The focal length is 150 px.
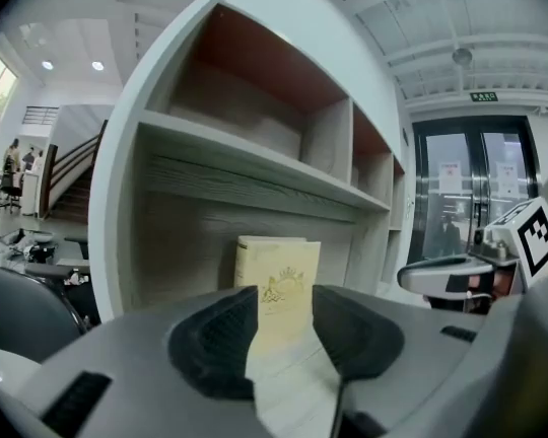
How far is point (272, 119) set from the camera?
304 mm

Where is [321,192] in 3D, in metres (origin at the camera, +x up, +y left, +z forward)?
(0.058, -0.101, 0.313)

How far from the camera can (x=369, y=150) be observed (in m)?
0.44

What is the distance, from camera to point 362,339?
51 mm

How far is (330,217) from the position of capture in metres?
0.44

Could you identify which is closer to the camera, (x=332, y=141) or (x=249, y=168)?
(x=249, y=168)

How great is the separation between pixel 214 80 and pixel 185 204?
0.796 ft

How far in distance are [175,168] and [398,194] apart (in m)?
0.82

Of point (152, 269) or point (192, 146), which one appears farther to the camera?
point (152, 269)

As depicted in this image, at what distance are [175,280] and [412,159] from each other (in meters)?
2.53

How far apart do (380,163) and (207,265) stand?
59.8cm

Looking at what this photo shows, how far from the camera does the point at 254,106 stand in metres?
0.28

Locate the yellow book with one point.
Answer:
(277,280)

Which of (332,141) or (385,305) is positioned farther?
(332,141)

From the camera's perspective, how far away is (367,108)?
55.7cm

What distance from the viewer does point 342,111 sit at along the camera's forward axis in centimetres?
25.9

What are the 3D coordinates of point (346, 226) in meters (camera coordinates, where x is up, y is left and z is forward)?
(-0.029, -0.257, 0.507)

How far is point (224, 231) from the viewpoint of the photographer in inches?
11.00
